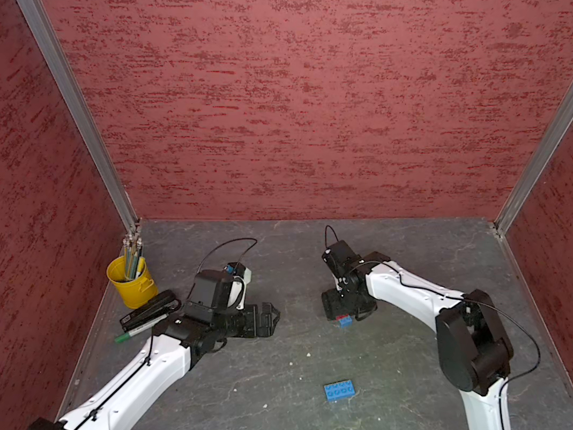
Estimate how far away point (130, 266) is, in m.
0.966
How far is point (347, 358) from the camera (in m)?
0.945
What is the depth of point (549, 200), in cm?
105.0
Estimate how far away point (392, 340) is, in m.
0.979
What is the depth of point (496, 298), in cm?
106.0
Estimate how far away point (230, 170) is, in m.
1.111
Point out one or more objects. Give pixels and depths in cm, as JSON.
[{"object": "yellow pencil cup", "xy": [135, 293], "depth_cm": 98.2}, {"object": "pencils in cup", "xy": [134, 259], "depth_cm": 95.5}, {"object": "blue lego brick", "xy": [342, 389], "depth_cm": 88.1}]
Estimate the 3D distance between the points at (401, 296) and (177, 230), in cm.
80.3
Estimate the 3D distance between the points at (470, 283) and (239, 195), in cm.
72.0
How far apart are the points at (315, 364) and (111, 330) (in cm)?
53.8
